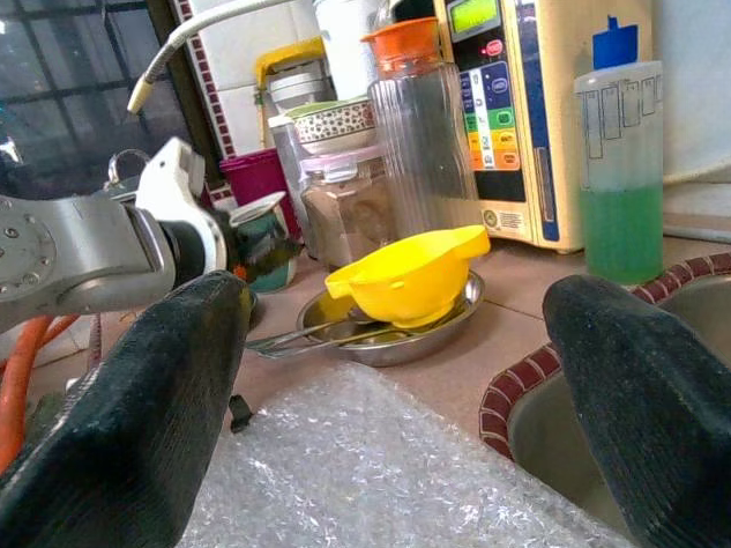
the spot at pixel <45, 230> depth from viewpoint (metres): 0.20
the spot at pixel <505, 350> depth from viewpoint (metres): 0.33
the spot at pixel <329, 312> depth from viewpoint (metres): 0.42
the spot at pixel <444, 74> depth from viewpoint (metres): 0.44
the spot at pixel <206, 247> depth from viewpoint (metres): 0.27
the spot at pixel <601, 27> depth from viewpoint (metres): 0.38
